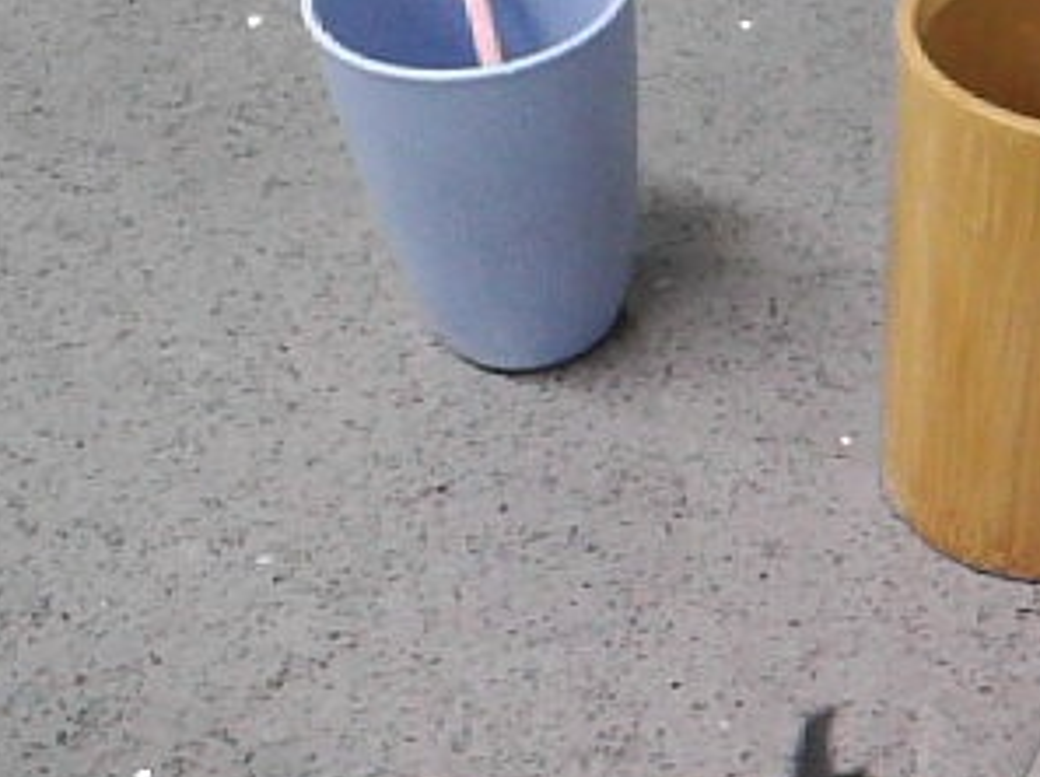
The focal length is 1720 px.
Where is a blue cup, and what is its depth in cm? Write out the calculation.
Pixel: (498, 169)
Edges: (348, 139), (635, 130)
Size in the image = √((635 − 348)² + (139 − 130)²) = 287 px
True size ≈ 7.0 cm
Depth = focal length × true size ÷ size in the image = 1720 × 7.0 ÷ 287 = 42.0 cm
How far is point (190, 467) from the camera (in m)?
0.452
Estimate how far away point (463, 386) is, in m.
0.469
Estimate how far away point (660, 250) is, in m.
0.505
